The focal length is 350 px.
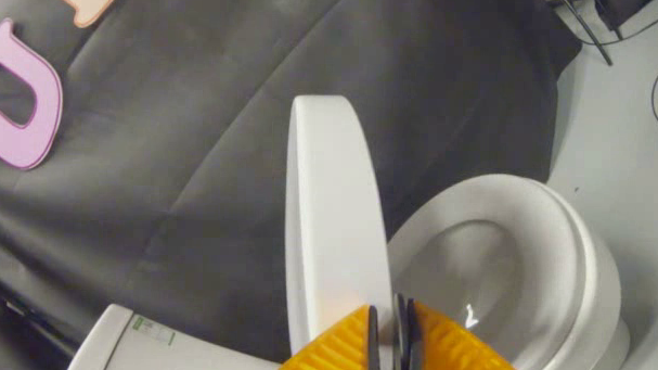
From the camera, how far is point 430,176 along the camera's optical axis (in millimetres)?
749

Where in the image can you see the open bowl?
[516, 278]

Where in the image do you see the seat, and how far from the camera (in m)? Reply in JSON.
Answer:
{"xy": [593, 278], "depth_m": 0.210}

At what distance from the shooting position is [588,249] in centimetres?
22.3

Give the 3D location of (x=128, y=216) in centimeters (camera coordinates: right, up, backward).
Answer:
(-42.9, -7.8, -66.9)

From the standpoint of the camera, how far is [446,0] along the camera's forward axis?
2.103 feet

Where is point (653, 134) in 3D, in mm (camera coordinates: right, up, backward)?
(730, 130, -552)

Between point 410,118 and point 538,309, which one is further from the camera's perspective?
point 410,118

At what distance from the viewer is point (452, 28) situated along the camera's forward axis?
2.167 ft

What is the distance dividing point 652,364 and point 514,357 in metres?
0.425

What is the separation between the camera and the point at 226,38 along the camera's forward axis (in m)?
0.617

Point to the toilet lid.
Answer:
(333, 215)

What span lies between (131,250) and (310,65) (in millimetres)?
584

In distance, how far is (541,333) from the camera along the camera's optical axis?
8.71 inches

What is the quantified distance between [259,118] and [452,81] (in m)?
0.411

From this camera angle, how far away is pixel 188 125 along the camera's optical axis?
0.647 metres

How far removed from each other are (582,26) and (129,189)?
4.616ft

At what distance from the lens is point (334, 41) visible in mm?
639
